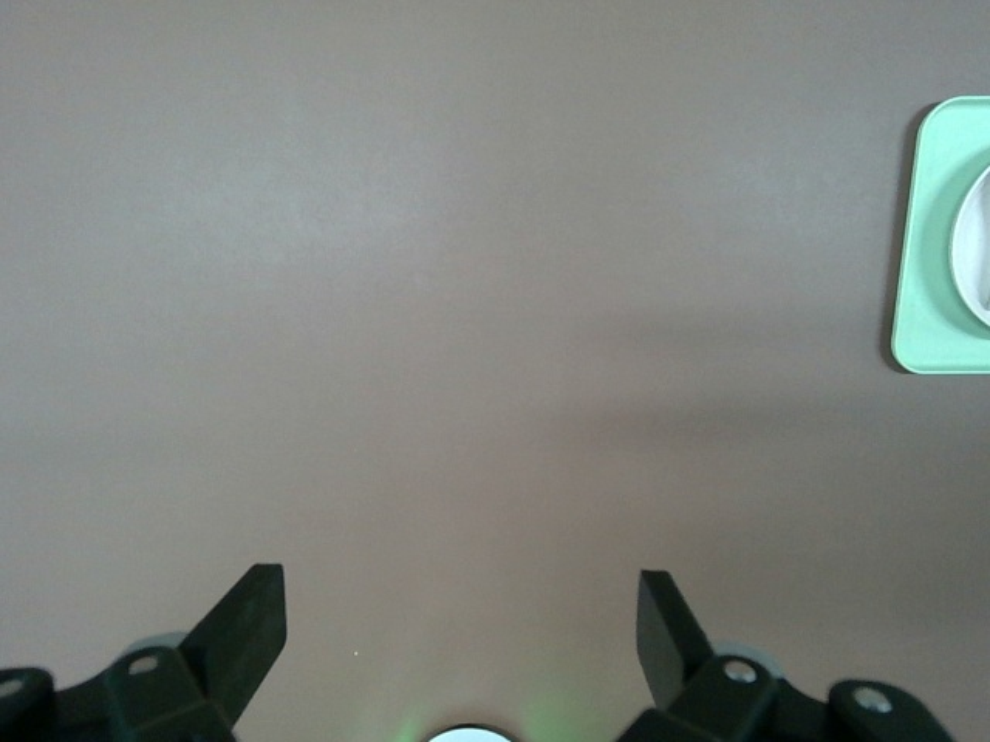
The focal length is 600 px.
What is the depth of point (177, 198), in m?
0.59
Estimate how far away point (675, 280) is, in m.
0.60
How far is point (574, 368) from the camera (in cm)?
62.1
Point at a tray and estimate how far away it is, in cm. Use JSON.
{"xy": [939, 339], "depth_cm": 60.8}
